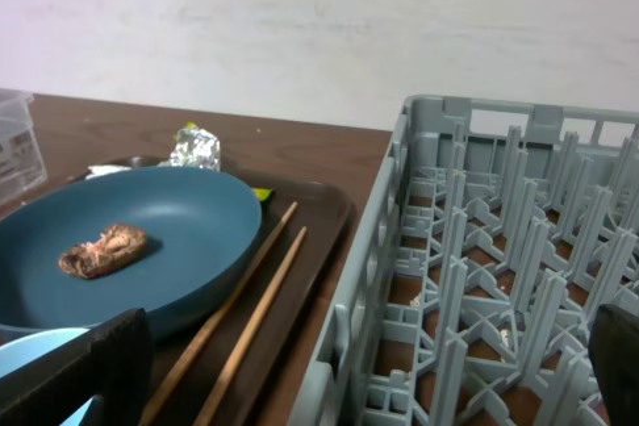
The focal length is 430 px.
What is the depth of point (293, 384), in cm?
26.7
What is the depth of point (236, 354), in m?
0.278
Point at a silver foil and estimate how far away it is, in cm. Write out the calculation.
Position in the image: (195, 151)
Edges: (176, 144), (220, 148)
Span in pixels = sqrt((220 - 176)^2 + (148 - 144)^2) = 44 px
True span ≈ 5.0 cm
Depth = focal length * true span / span in pixels = 430 * 5.0 / 44 = 48.9 cm
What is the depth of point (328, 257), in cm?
36.7
